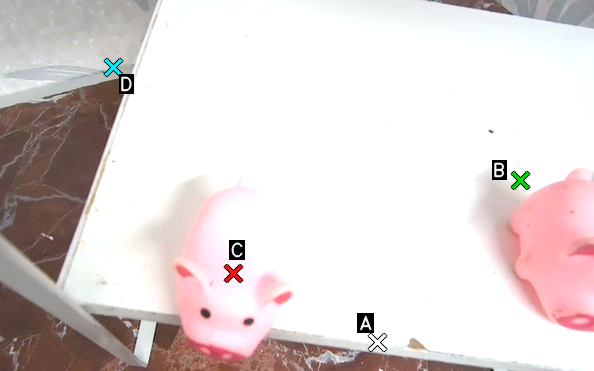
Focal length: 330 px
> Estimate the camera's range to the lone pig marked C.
Approx. 8.4 centimeters
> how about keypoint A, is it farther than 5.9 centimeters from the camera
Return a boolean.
True
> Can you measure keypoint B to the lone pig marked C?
Approx. 14.1 centimeters
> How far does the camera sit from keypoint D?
Approx. 38.0 centimeters
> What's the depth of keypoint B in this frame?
Approx. 16.7 centimeters
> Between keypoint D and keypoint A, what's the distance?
Approx. 41.1 centimeters
